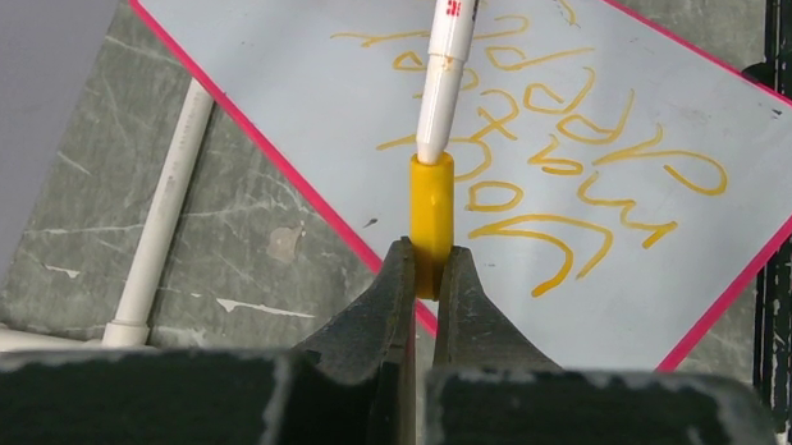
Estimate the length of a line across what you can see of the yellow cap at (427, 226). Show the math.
Actual size ≈ 1.1 cm
Edge pixels: (410, 226), (453, 226)
Apparent size = 453 - 410 = 43 px
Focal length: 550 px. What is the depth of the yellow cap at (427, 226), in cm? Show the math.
Distance = focal length · actual size / apparent size = 550 · 1.1 / 43 = 14.1 cm
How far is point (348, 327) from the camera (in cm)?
8.9
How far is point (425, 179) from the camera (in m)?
0.133
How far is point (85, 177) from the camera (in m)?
0.588
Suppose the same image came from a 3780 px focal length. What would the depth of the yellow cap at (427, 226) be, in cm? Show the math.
Distance = focal length · actual size / apparent size = 3780 · 1.1 / 43 = 96.7 cm
